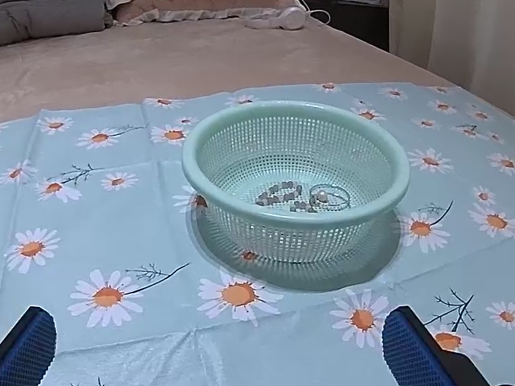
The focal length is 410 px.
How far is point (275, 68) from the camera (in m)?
0.81
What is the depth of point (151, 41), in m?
1.06
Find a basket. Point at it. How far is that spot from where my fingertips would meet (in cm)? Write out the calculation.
Where the fingertips would meet: pixel (215, 301), depth: about 13.1 cm
Basket: pixel (390, 163), depth: about 35.9 cm
Forward = object depth - fingertip depth = 35.9 - 13.1 = 22.8 cm
Right of the fingertips: about 16.5 cm
Down from the fingertips: about -6.5 cm
Distance = sqrt(forward^2 + right^2 + down^2) = sqrt(22.8^2 + 16.5^2 + (-6.5)^2) = 28.9 cm
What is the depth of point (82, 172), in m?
0.46
